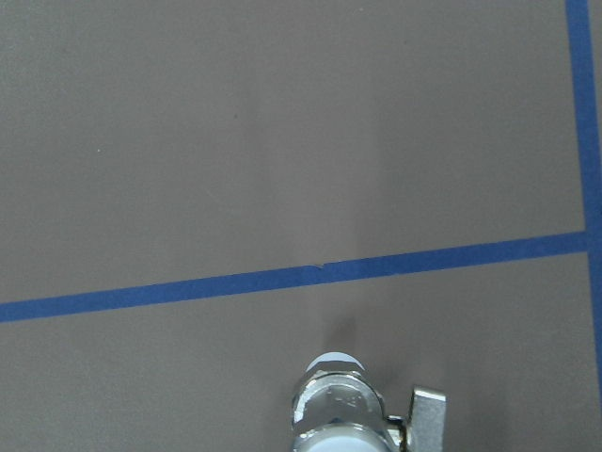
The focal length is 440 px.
Determine the distance from point [480, 342] to point [243, 175]. In inches, please. Leave out the unit.
5.7
I need to know: is point [538, 101] over 20 in from the camera? Write 1 for yes and 0 for no.
0
What's the range from the camera to point [68, 274], in inches? Leave out the unit.
9.0
Estimate depth: point [83, 330]. In inches, please. Leave out the unit.
9.1
What distance is point [198, 376] from the camera at, in inches? Leave out the unit.
9.1
Please tell me the depth of point [118, 400] as seen from the camera. In inches, please. Leave out the unit.
9.2
Find the depth of point [243, 175]. In inches, please. Leave out the unit.
8.6
